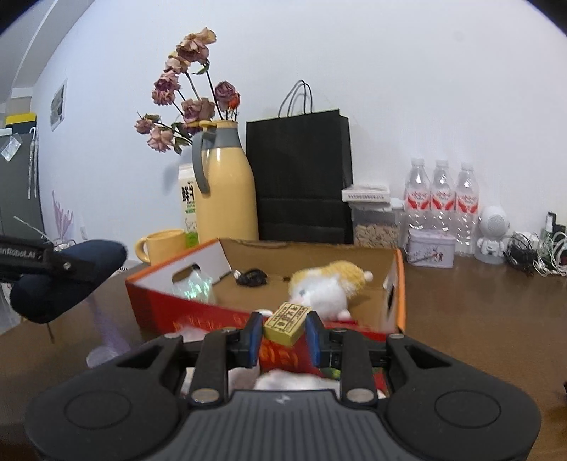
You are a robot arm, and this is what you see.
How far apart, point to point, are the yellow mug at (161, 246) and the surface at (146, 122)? 42.3 centimeters.
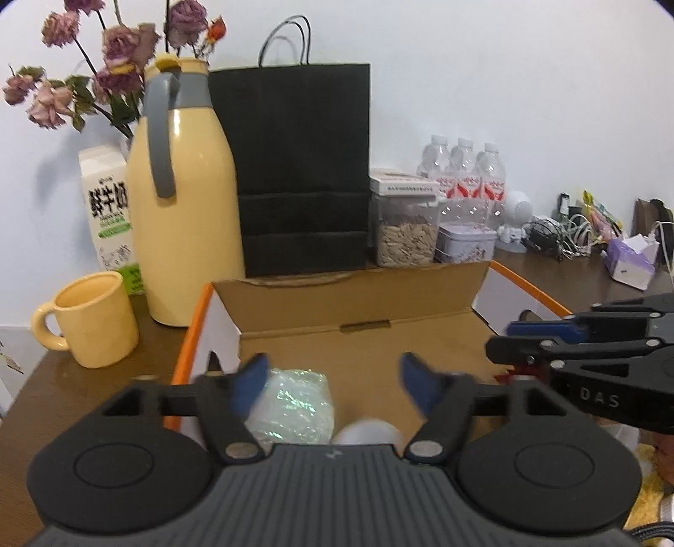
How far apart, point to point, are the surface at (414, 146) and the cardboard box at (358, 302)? 38.0 centimeters.
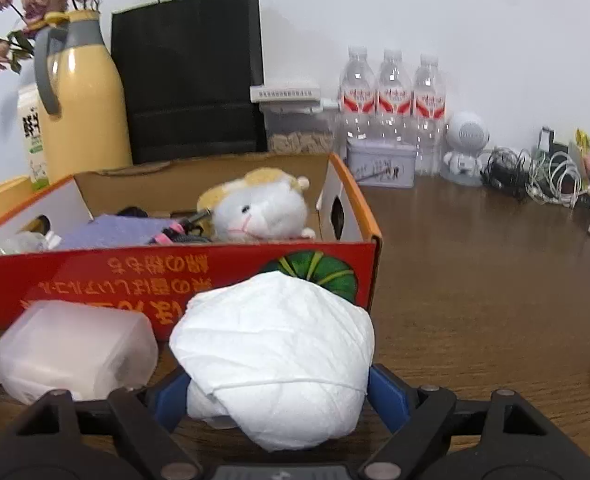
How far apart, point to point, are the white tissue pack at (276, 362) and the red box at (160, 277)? 9.8 centimeters.
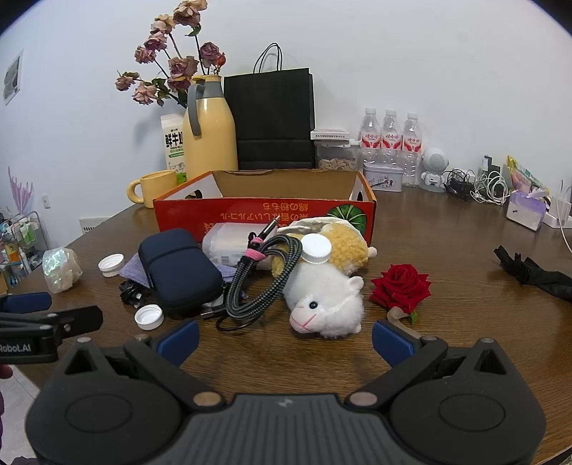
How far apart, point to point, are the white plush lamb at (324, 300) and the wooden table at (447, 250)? 26.8 centimeters.
